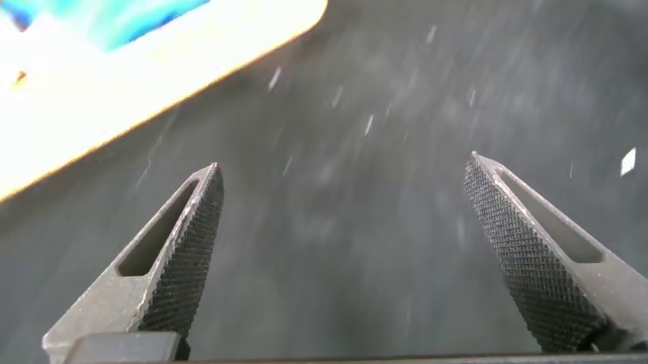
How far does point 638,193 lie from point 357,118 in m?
0.248

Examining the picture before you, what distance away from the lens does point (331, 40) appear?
0.306 metres

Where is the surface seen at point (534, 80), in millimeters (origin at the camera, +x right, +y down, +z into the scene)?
(205, -95, 307)

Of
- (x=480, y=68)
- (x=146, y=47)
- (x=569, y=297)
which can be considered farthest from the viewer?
(x=480, y=68)

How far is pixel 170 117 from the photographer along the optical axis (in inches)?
10.76

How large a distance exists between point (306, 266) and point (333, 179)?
0.072 metres

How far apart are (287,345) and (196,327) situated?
0.064 meters

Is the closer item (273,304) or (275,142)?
(273,304)

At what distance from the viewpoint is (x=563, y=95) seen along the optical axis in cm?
30.4

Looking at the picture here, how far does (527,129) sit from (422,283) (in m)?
0.171

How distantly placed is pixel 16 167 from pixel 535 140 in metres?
0.410

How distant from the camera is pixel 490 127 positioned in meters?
0.289

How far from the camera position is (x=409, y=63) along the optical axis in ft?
0.999

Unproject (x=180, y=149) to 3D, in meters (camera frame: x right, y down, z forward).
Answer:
(-0.112, -0.026, 0.266)

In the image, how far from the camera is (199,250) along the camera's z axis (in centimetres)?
10.0

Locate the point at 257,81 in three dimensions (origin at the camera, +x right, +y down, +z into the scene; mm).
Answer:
(-53, -88, 288)

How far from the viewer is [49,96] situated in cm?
20.0

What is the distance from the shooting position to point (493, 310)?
9.50 inches

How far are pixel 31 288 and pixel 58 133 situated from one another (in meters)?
0.111

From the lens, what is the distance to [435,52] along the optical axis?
31.0 centimetres

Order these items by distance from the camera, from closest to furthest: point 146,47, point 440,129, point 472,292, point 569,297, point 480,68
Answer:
point 569,297 → point 146,47 → point 472,292 → point 440,129 → point 480,68

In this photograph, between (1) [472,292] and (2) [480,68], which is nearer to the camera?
(1) [472,292]

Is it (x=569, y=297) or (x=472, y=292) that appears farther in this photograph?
(x=472, y=292)
